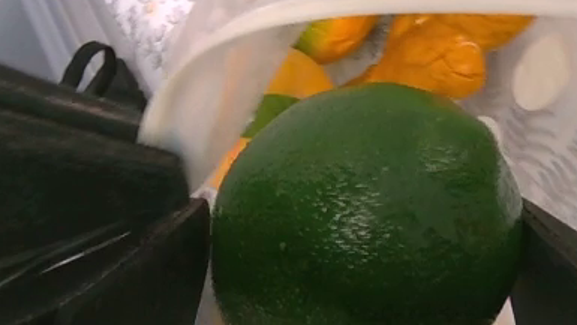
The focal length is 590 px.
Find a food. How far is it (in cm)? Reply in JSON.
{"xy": [364, 262], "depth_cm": 10.5}
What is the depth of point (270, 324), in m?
0.113
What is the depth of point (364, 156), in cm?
11.0
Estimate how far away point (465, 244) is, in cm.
10.9
